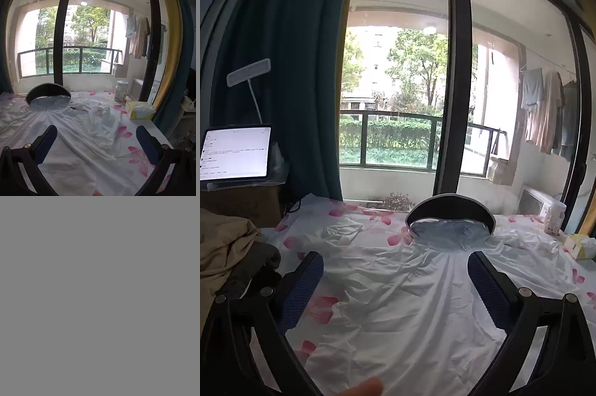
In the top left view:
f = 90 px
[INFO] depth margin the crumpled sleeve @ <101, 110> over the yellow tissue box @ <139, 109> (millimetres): 71
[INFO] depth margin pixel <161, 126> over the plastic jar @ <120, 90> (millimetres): 258
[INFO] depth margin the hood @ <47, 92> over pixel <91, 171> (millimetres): 302
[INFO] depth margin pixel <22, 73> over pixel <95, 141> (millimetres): 1340
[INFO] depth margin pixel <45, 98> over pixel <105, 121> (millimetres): 115
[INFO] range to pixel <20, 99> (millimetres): 457
